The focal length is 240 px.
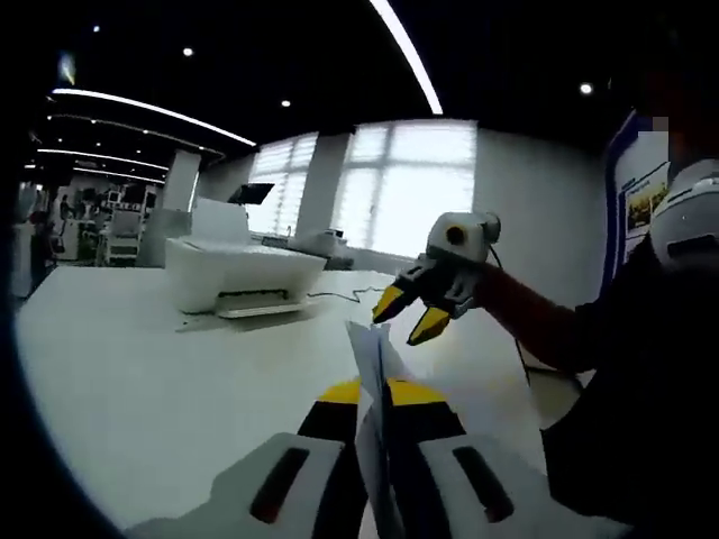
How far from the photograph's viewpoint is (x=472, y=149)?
7.697 ft

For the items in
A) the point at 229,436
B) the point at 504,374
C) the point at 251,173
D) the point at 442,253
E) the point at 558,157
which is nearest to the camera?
the point at 229,436

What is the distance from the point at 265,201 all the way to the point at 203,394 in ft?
13.576

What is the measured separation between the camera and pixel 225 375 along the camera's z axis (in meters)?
0.249

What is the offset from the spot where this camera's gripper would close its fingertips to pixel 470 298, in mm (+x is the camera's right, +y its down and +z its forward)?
(112, -18, 135)

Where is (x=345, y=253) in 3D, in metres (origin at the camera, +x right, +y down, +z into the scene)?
(-0.358, -0.197, 2.786)

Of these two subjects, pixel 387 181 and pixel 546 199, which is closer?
pixel 546 199

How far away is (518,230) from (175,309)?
2661 millimetres

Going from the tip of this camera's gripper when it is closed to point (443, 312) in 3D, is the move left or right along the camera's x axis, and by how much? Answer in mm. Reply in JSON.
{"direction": "right", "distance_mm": 74}

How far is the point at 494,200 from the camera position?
2246mm

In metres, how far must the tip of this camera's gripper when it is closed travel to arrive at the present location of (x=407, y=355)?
0.357

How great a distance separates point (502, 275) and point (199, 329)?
1.778ft

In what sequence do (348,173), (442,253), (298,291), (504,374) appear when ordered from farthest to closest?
(348,173) → (298,291) → (504,374) → (442,253)

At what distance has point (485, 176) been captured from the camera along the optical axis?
7.497 feet

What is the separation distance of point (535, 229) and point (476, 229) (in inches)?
94.68

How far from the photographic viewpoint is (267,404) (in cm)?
22.4

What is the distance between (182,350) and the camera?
25.8cm

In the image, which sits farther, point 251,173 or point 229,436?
point 251,173

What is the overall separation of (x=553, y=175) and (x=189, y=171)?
21.577ft

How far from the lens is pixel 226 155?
14.595 feet

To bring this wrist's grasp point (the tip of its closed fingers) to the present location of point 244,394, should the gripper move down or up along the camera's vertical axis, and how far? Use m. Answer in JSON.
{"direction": "down", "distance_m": 0.102}

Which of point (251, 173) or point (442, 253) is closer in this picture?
point (442, 253)

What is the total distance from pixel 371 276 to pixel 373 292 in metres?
0.658

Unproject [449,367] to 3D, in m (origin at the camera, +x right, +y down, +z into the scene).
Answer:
(0.143, 0.189, 0.414)

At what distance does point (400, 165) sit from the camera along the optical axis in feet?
8.899

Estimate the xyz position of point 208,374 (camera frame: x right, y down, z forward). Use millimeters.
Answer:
(-224, 140, 236)

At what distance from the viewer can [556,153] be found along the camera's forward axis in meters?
1.878
